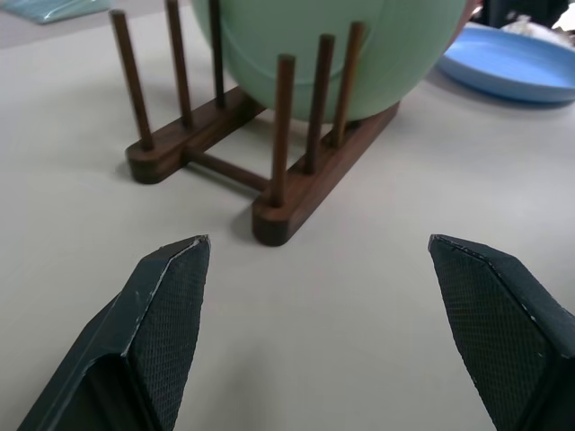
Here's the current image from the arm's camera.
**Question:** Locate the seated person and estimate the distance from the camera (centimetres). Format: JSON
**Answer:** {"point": null, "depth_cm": null}

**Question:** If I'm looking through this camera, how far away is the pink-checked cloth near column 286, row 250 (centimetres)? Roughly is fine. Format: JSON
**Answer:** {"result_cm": null}

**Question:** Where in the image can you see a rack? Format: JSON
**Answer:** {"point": [296, 193]}

